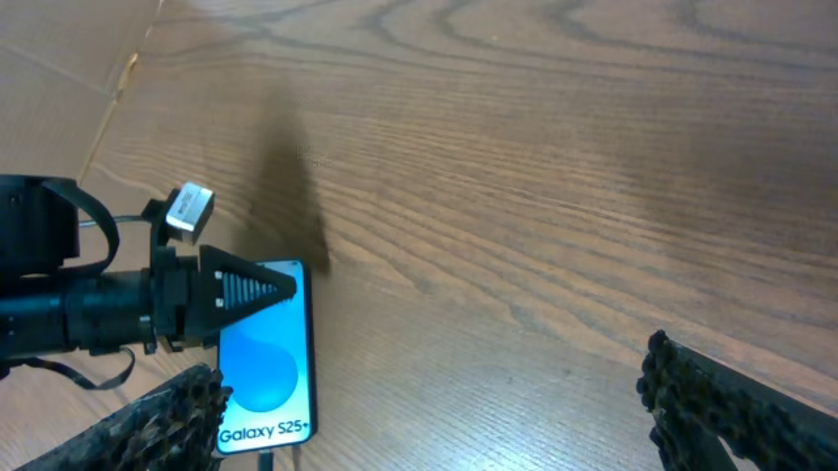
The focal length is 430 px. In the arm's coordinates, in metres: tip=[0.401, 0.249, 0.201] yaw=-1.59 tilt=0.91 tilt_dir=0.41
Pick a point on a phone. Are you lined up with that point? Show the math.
Phone: at (266, 347)
Going straight down, the gripper lands at: (572, 394)
Gap right in the picture ≈ -0.234 m
Gap up in the picture ≈ 0.037 m
Picture right, in the arm's axes = (cos(yaw), sin(yaw)) = (cos(-1.59), sin(-1.59)) = (-0.019, -1.000)
Picture up, in the arm's axes = (-sin(yaw), cos(yaw)) = (1.000, -0.019)
Move = gap right · picture right + gap up · picture up = -0.234 · (-0.019, -1.000) + 0.037 · (1.000, -0.019) = (0.041, 0.233) m
Goal = tip + move = (0.401, 0.249) + (0.041, 0.233) = (0.442, 0.482) m
Distance to move = √(0.041² + 0.233²) = 0.237 m
Lined up (within 0.02 m)? 0.237 ≥ 0.02, so no
